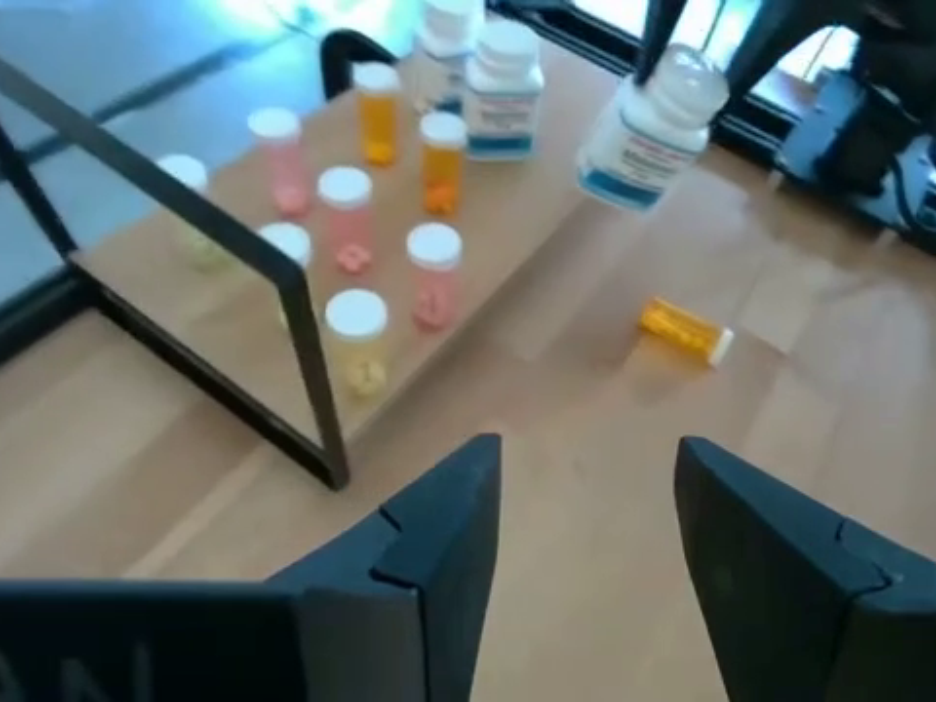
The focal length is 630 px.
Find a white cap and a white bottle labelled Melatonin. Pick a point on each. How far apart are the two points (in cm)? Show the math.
White cap: at (357, 318), depth ~ 29.0 cm
White bottle labelled Melatonin: at (447, 30), depth ~ 41.6 cm
Gap across the image ~ 20.1 cm
Depth gap = 41.6 - 29.0 = 12.6 cm
Distance = sqrt(gap across the image**2 + depth gap**2) = sqrt(20.1**2 + 12.6**2) = 23.7 cm
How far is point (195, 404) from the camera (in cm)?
36.5
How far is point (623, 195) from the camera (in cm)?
34.8
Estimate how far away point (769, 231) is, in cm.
54.6
